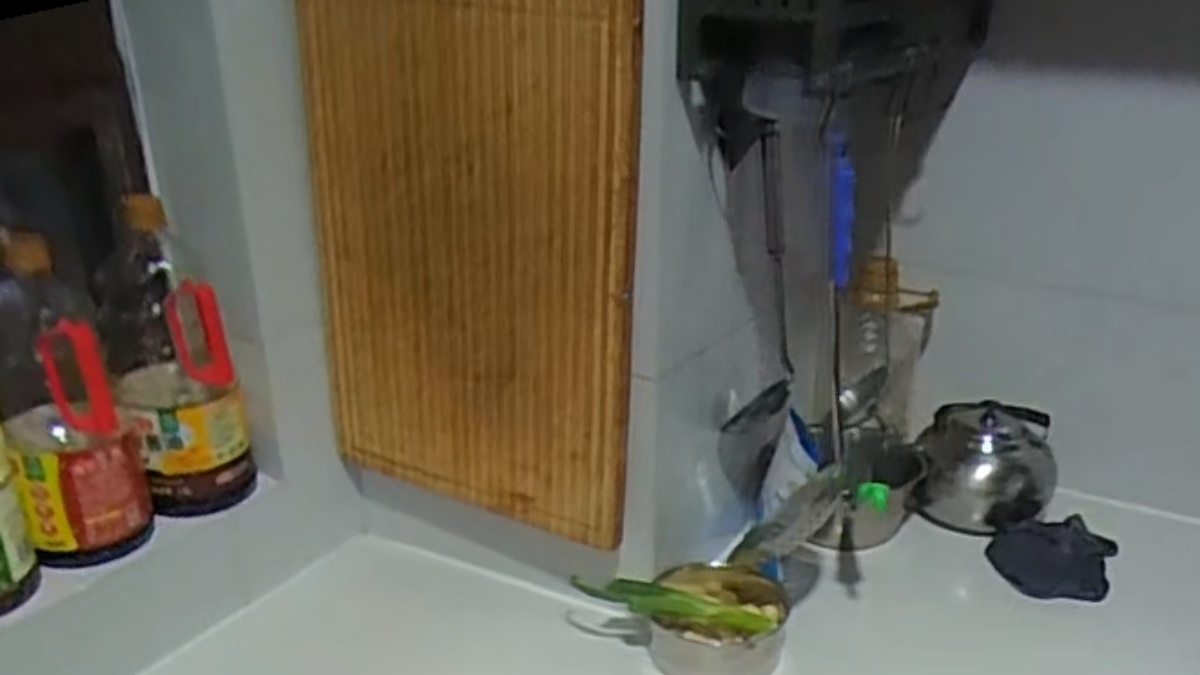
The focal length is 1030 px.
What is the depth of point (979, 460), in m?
1.22
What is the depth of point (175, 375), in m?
0.90
